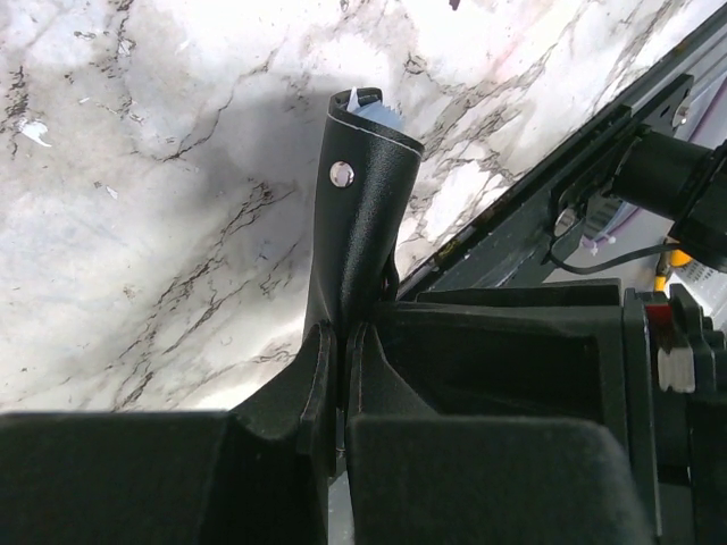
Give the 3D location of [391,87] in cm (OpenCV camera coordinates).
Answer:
(1.1, -8.5, 19.9)

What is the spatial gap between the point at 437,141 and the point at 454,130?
13 mm

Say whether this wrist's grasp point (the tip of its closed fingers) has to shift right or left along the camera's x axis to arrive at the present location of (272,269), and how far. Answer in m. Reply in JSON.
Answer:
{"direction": "left", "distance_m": 0.038}

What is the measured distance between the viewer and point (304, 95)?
0.173 meters

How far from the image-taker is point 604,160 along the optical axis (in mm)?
372

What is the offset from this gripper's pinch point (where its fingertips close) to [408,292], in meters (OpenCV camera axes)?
(0.036, -0.009, 0.166)

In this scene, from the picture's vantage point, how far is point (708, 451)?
0.097 metres

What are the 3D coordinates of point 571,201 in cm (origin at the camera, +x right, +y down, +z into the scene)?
(17.4, -6.5, 37.7)

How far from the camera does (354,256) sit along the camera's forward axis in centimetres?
12.4

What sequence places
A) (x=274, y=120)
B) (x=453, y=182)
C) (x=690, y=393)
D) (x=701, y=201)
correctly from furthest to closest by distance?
(x=701, y=201)
(x=453, y=182)
(x=274, y=120)
(x=690, y=393)

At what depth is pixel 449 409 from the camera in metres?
0.137

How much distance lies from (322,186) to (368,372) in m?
0.055

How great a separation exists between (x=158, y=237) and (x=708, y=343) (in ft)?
0.558

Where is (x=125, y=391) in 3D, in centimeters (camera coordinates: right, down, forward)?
(-10.5, 4.9, 19.2)

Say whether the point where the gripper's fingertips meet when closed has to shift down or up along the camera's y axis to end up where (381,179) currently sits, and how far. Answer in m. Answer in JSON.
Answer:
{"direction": "up", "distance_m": 0.045}

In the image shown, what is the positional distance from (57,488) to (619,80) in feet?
1.333

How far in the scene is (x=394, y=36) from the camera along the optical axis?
7.30 inches

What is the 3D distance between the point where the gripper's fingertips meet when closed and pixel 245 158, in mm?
79

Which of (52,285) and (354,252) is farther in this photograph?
(52,285)

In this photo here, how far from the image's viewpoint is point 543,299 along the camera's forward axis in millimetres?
168

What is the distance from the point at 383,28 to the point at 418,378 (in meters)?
0.139

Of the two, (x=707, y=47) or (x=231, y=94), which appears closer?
(x=231, y=94)

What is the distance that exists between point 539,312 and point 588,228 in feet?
1.219

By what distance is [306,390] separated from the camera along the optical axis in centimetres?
8.8

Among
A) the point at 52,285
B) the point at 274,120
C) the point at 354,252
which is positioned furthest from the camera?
the point at 274,120

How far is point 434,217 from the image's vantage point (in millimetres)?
272

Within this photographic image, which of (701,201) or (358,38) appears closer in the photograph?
(358,38)
